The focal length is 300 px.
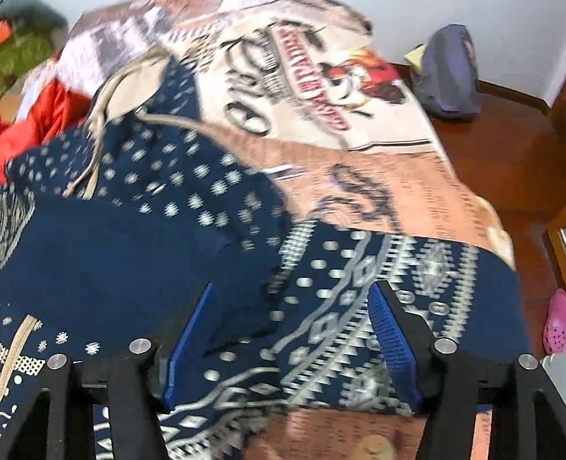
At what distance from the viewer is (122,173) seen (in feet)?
0.833

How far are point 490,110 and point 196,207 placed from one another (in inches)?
65.94

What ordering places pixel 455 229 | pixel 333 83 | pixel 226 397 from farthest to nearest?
pixel 333 83 > pixel 455 229 > pixel 226 397

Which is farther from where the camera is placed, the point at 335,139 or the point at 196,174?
the point at 335,139

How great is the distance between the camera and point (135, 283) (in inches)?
8.70

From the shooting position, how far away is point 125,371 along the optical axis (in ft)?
0.209

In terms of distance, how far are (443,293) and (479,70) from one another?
1.695 meters

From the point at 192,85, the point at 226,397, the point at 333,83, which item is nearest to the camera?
the point at 226,397

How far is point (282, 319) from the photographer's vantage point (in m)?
0.208

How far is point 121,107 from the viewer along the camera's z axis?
12.54 inches

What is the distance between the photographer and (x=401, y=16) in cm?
108.7

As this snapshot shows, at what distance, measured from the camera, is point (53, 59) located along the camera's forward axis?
0.473 metres

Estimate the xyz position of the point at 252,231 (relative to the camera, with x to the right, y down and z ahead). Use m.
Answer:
(-0.025, 0.001, 0.245)

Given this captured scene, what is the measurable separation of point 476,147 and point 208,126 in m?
1.244

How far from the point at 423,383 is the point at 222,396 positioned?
14.0 cm

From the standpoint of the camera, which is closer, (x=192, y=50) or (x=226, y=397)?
(x=226, y=397)

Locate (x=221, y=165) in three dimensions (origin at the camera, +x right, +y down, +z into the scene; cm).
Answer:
(-5.6, -5.8, 26.3)

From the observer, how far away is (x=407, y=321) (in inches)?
3.36

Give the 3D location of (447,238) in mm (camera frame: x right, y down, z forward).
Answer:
(146, 10, 239)

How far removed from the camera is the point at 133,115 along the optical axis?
0.261 meters

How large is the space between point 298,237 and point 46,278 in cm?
24.3

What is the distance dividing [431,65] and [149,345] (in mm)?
1460

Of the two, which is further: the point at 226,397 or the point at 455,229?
the point at 455,229
